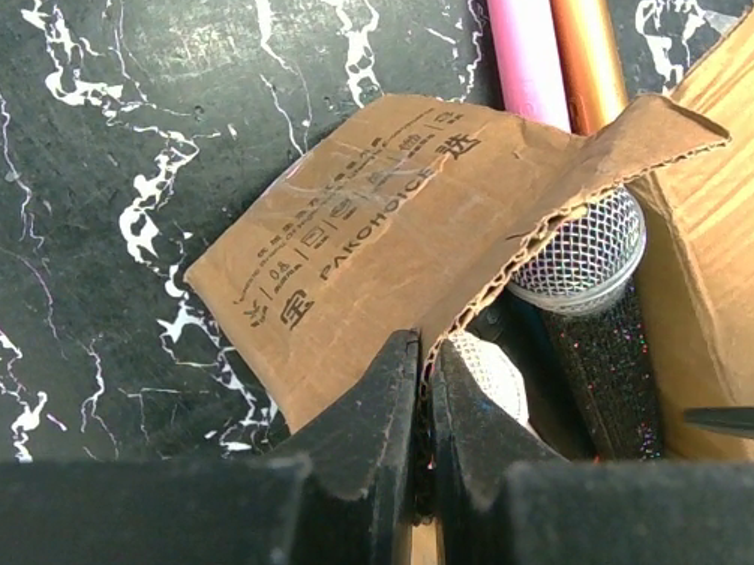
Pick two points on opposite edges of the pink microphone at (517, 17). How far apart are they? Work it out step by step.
Physical size ≈ 3.2 cm
Edge pixels: (491, 21), (550, 12)
Apparent size = √((550 - 491)² + (21 - 12)²) = 60 px
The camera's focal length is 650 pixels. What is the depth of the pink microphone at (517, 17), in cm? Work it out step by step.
Depth = focal length · physical size / apparent size = 650 · 3.2 / 60 = 34.7 cm
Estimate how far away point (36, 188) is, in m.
0.297
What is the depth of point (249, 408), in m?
0.353
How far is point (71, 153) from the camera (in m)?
0.299
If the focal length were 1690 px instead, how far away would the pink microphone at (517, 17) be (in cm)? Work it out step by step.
Depth = focal length · physical size / apparent size = 1690 · 3.2 / 60 = 90.1 cm
